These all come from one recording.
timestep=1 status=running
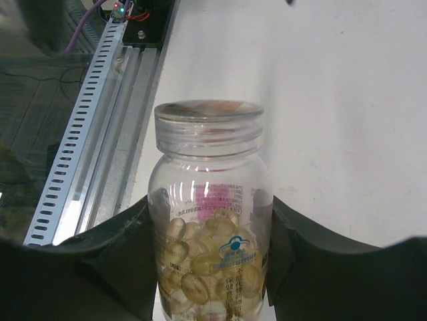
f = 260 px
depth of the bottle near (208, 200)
About 86 mm.
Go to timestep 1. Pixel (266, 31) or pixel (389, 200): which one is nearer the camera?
Pixel (389, 200).
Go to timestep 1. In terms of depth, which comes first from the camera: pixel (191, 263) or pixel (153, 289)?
Pixel (191, 263).
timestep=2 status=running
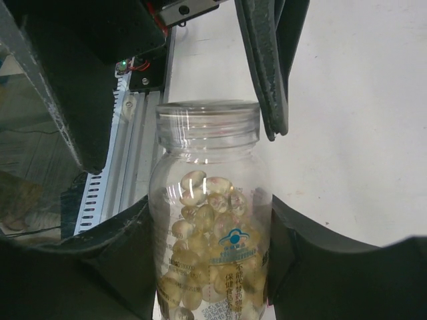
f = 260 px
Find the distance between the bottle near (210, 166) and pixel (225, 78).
About 419 mm.
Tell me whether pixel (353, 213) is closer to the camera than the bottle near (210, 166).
Nope.
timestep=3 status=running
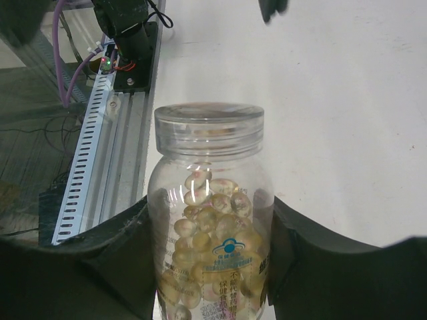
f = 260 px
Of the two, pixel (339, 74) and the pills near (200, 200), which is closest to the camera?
The pills near (200, 200).
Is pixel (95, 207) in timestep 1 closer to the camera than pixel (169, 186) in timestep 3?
Nope.
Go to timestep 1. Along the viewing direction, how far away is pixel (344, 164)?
About 320 mm.
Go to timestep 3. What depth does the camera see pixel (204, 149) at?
About 87 mm.
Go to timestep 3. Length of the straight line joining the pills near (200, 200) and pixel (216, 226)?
About 10 mm.
